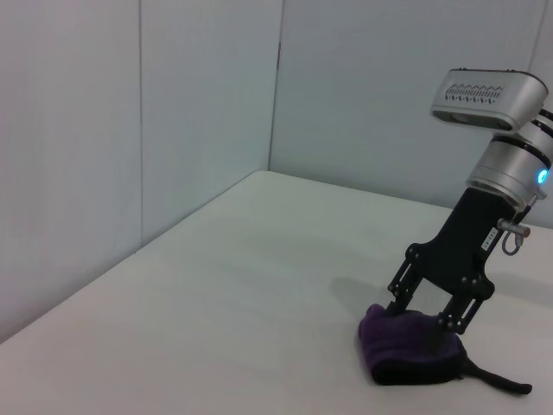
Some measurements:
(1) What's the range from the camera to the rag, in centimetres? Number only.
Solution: 49
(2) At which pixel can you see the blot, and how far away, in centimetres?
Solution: Not in frame.
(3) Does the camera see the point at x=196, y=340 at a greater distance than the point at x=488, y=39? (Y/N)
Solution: N.
